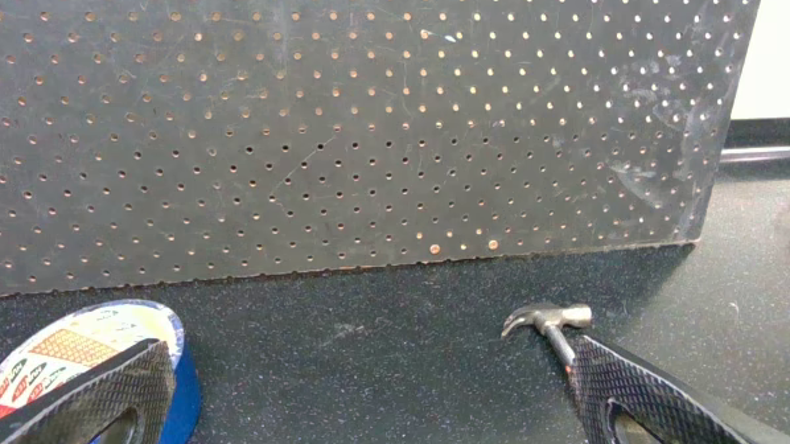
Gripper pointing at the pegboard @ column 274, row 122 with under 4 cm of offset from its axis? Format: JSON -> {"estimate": false}
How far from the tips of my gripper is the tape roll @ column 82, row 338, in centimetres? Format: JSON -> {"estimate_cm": 21.7}
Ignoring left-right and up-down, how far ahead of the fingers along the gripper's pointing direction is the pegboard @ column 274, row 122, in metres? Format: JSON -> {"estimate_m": 0.226}
